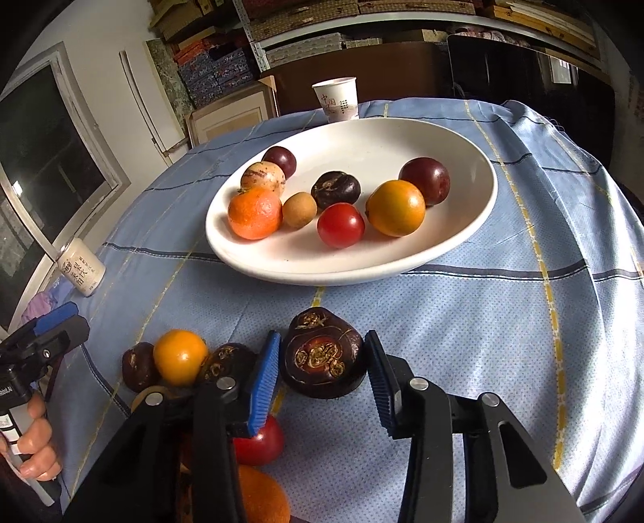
Prompt: Suppose the frame were flipped horizontally; would the white paper cup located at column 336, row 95 then be rightward of the yellow-orange tomato located at column 180, row 353? Return JSON.
Response: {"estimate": "no"}

Prompt: Tap the yellow-orange tomato located at column 180, row 353 on its right side, camera view. Does the yellow-orange tomato located at column 180, row 353 end up farther or closer, relative to the white paper cup? Return JSON.
Response: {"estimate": "farther"}

Prompt: In pixel coordinates with the origin at the top-left and y increasing downward, which has the smaller y value: the red tomato located at column 341, row 224 or the yellow-orange tomato located at column 180, row 353? Return JSON.
Response: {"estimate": "the red tomato"}

